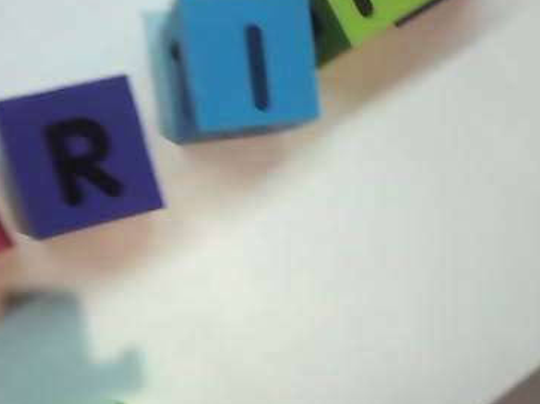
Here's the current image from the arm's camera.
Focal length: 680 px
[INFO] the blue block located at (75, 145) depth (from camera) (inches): 9.6
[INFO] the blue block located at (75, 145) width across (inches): 1.9
